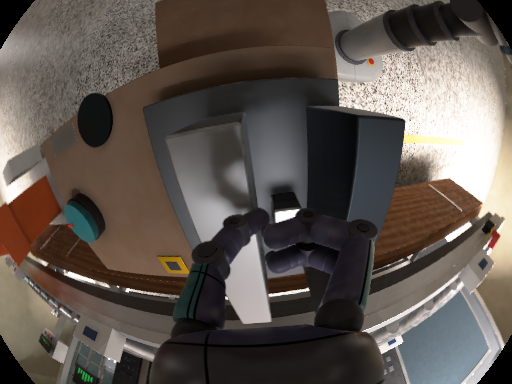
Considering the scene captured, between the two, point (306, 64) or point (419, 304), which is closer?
point (306, 64)

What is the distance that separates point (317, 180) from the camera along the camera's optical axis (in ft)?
0.53

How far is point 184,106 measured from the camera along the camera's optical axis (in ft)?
0.50

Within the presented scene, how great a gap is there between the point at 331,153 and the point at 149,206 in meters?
0.28

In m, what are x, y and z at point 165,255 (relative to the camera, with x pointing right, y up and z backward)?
(-0.190, -0.133, -0.320)

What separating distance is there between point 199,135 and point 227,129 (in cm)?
1.4

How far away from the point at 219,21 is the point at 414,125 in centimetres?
151.8

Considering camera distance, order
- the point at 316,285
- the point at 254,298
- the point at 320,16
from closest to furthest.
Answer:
1. the point at 254,298
2. the point at 316,285
3. the point at 320,16

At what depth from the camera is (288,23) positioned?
37.9 cm

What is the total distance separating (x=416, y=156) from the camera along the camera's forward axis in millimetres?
1079

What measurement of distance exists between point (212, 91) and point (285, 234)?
0.15m

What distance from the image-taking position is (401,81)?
31.12 inches

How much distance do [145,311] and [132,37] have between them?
1555 mm

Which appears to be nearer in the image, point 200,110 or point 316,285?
point 200,110

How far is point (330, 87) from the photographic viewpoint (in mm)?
147

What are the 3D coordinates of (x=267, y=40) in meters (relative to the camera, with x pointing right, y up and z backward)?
(0.036, 0.479, -0.413)

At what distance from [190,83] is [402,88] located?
146.3cm

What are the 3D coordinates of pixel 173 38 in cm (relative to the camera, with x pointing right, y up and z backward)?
(-27.4, 51.1, -38.3)

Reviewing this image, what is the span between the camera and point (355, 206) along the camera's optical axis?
10.2 centimetres

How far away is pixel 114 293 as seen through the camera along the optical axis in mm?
614

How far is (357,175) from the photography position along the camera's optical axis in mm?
91

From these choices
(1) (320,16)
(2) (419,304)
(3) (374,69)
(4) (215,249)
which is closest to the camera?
(4) (215,249)

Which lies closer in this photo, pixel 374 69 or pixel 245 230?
pixel 245 230
